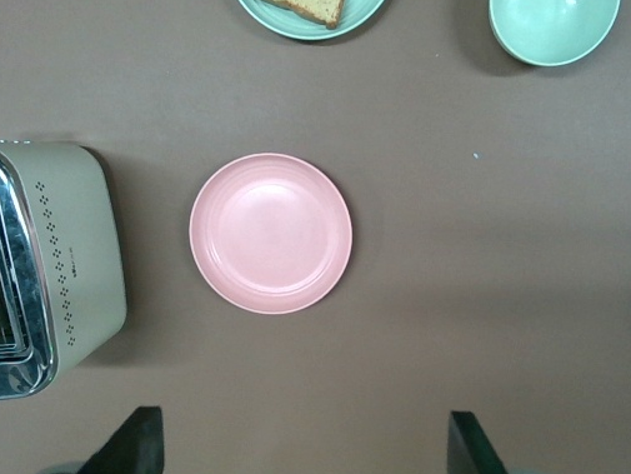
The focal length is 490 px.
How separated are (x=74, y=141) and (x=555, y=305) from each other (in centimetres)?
63.9

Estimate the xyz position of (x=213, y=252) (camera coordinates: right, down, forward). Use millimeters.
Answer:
(-128, 19, 616)

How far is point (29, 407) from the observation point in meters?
0.678

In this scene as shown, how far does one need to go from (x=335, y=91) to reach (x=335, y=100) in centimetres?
1.0

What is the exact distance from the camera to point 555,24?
1.763ft

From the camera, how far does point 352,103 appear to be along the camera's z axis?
0.582 metres

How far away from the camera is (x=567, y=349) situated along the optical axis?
0.610 m

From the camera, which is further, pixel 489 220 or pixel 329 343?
pixel 329 343

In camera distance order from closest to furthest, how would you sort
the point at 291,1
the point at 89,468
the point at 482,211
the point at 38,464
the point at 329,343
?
the point at 89,468 < the point at 291,1 < the point at 482,211 < the point at 329,343 < the point at 38,464

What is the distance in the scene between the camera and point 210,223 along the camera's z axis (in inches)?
24.08

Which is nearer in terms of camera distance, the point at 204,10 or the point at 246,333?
the point at 204,10

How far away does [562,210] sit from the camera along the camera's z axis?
0.583 meters

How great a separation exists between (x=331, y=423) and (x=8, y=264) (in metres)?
0.428

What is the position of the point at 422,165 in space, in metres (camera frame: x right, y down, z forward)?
(0.131, -0.086, 0.587)

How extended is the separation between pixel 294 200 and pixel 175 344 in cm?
25.1

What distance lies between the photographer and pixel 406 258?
0.607 meters

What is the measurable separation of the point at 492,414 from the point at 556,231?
257 millimetres

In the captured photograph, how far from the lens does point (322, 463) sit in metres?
0.662

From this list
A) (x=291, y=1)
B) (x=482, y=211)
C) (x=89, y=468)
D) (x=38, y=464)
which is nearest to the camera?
(x=89, y=468)

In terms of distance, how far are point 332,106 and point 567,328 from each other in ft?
1.345

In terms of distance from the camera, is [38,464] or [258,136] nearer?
[258,136]

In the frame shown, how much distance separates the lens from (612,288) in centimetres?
59.3

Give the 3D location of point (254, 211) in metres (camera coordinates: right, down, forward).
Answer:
(-0.076, -0.031, 0.610)
